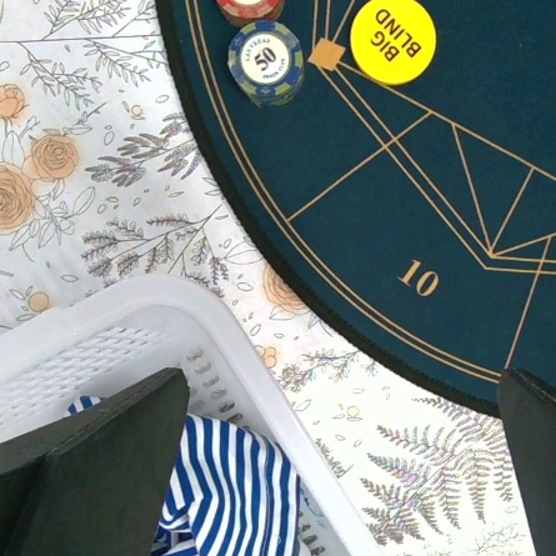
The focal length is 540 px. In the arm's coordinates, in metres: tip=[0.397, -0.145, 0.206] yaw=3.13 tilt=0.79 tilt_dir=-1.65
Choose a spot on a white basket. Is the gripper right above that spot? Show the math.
White basket: at (6, 396)
Going straight down, the gripper lands at: (328, 311)
Offset right in the picture ≈ -0.160 m
Offset up in the picture ≈ -0.036 m
Picture right, in the arm's axes = (cos(yaw), sin(yaw)) = (cos(3.13), sin(3.13)) = (-1.000, 0.012)
Picture up, in the arm's axes = (-sin(yaw), cos(yaw)) = (-0.012, -1.000)
Move = offset right × picture right + offset up × picture up = -0.160 × (-1.000, 0.012) + (-0.036) × (-0.012, -1.000) = (0.160, 0.034) m
Target = tip + move = (0.397, -0.145) + (0.160, 0.034) = (0.557, -0.111) m
Length of the move = √(0.160² + 0.034²) = 0.164 m
Lined up (within 0.02 m)? 0.164 ≥ 0.02, so no
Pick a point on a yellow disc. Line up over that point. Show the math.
Yellow disc: at (392, 30)
Going straight down, the gripper lands at: (328, 311)
Offset right in the picture ≈ 0.037 m
Offset up in the picture ≈ 0.166 m
Picture right, in the arm's axes = (cos(yaw), sin(yaw)) = (cos(3.13), sin(3.13)) = (-1.000, 0.012)
Picture up, in the arm's axes = (-sin(yaw), cos(yaw)) = (-0.012, -1.000)
Move = offset right × picture right + offset up × picture up = 0.037 × (-1.000, 0.012) + 0.166 × (-0.012, -1.000) = (-0.039, -0.166) m
Target = tip + move = (0.397, -0.145) + (-0.039, -0.166) = (0.358, -0.311) m
Length of the move = √((-0.039)² + (-0.166)²) = 0.171 m
Already lined up (within 0.02 m)? 0.171 ≥ 0.02, so no
